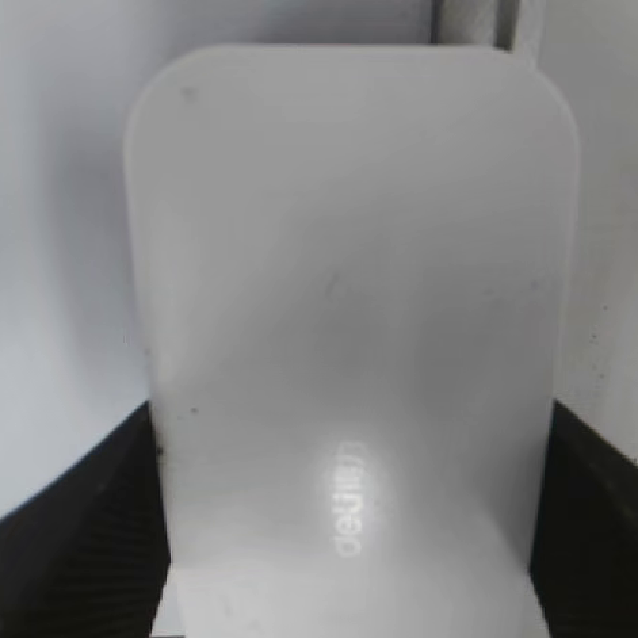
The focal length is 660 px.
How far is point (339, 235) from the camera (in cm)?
9.2
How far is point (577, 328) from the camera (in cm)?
14.8
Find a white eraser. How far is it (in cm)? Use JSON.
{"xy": [351, 297], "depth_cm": 9.6}
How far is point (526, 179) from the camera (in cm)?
8.9
